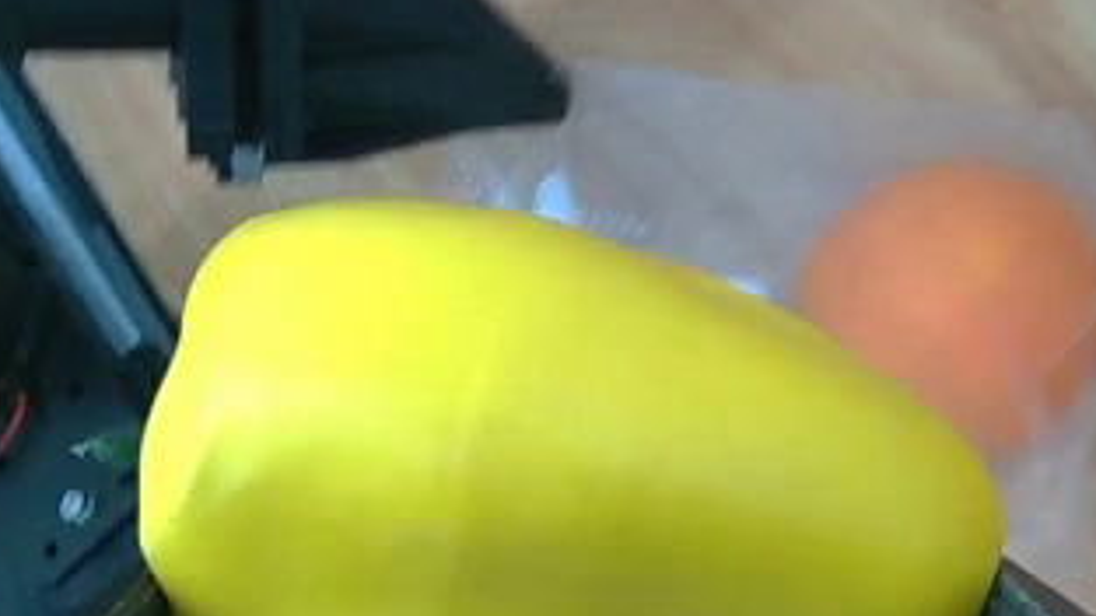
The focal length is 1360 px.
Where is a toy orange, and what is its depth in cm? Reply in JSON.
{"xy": [961, 281], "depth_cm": 33.2}
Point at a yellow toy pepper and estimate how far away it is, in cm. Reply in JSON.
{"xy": [572, 579], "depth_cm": 11.5}
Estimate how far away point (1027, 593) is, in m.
0.13
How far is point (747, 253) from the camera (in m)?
0.41
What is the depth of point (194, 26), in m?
0.28
